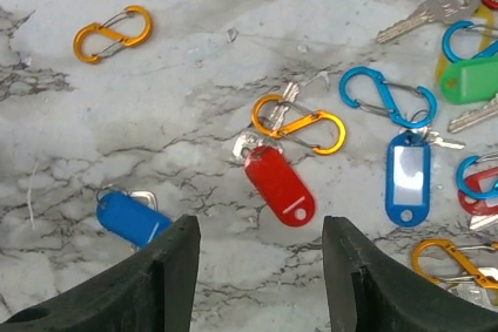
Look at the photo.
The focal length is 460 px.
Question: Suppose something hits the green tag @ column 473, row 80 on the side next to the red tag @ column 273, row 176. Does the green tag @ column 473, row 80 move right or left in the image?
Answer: right

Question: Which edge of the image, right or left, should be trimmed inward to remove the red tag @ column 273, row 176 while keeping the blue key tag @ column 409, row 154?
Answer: left

